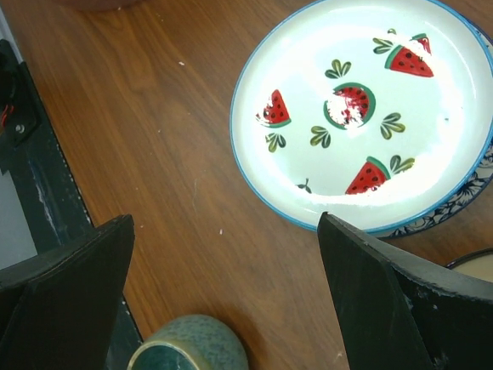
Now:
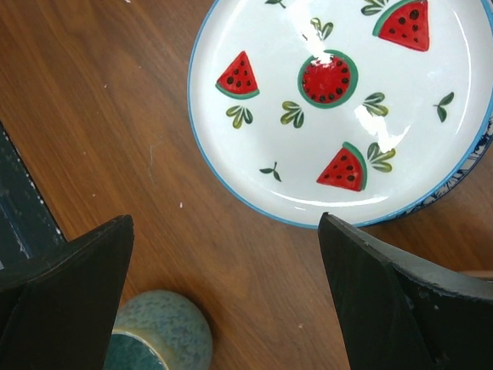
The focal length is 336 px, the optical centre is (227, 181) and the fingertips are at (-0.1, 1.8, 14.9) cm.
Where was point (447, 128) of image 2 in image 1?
[460, 136]
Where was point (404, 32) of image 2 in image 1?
[411, 64]
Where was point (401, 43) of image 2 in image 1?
[410, 72]
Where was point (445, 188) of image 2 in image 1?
[470, 196]
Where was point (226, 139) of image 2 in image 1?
[263, 161]
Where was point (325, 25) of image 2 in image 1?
[344, 64]
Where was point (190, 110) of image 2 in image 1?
[232, 138]
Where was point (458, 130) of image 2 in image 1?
[470, 137]
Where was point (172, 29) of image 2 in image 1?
[218, 82]
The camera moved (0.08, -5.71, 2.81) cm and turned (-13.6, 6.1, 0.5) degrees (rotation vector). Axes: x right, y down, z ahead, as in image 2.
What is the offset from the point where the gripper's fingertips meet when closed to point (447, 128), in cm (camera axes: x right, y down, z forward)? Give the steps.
Match in image 1: (460, 136)
Lens distortion: small
Corrected for the turn = (460, 136) rotated by (13.6, -6.1, -0.5) degrees = (422, 55)
Disparity in y = 55 - 128 = -73 px
Pixels from centre = 55 - 181 = -126 px
Depth = (focal length * move down - pixels from centre * move ahead) / disparity = (336 * (-5.71) - (-126) * 2.81) / (-73) = (-1918.56 - (-354.06)) / (-73) = -1564.5 / (-73) = 21.4 cm
Right of the camera: about 14.2 cm
Down from the camera: about -3.5 cm
Offset = (right, down, depth) - fingertips = (14.2, -3.5, 21.4) - (-0.1, 1.8, 14.9) = (14.3, -5.3, 6.5) cm
Between the fingers? no
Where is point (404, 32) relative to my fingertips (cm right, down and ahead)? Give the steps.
Match in image 1: (411, 64)
Lens distortion: small
Corrected for the turn = (411, 64) rotated by (13.6, -6.1, -0.5) degrees = (384, -28)
Disparity in y = -28 - 32 = -60 px
Pixels from centre = -28 - 181 = -209 px
Depth = (focal length * move down - pixels from centre * move ahead) / disparity = (336 * (-5.71) - (-209) * 2.81) / (-60) = (-1918.56 - (-587.29)) / (-60) = -1331.27 / (-60) = 22.2 cm
Right of the camera: about 11.8 cm
Down from the camera: about -10.0 cm
Offset = (right, down, depth) - fingertips = (11.8, -10.0, 22.2) - (-0.1, 1.8, 14.9) = (11.9, -11.8, 7.3) cm
Between the fingers? no
